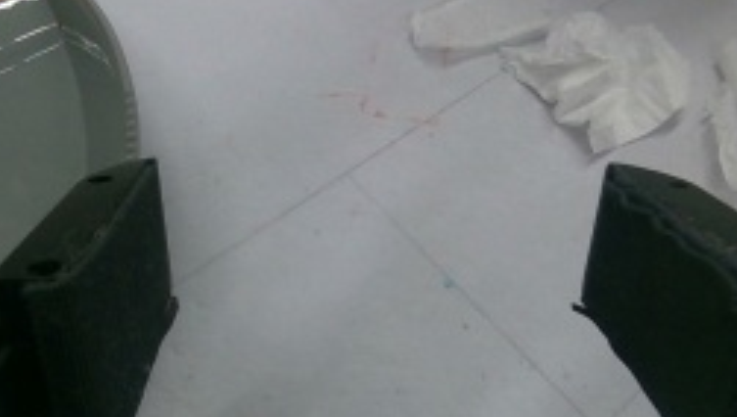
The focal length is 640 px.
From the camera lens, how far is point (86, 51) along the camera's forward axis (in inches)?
7.31

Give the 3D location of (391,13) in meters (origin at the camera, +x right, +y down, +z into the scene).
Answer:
(0.007, -0.064, 0.216)

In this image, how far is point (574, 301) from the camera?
166 mm

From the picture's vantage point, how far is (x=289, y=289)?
161mm

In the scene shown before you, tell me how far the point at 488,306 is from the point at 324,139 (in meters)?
0.067

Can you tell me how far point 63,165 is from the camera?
17.2 cm

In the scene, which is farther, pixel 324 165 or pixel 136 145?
pixel 324 165

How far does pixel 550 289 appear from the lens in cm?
16.8

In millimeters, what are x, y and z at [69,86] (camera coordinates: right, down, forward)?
(-88, -36, 187)

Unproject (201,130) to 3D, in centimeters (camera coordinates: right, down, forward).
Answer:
(-4.9, -2.2, 18.5)

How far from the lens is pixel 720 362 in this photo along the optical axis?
0.078 metres

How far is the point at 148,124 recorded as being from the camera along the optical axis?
0.184 meters

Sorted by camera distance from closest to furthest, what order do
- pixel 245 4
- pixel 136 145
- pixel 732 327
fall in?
pixel 732 327 → pixel 136 145 → pixel 245 4

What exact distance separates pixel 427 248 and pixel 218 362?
6.2cm

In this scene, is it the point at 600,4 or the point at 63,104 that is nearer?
the point at 63,104

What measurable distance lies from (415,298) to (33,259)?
4.04 inches

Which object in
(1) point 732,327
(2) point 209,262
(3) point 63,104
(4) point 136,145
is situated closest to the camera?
(1) point 732,327

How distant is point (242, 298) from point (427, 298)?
47 millimetres

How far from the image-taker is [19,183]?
0.168 m

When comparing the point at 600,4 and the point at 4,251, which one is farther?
the point at 600,4

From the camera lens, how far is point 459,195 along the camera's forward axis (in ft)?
0.594

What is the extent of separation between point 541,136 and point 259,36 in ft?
0.305
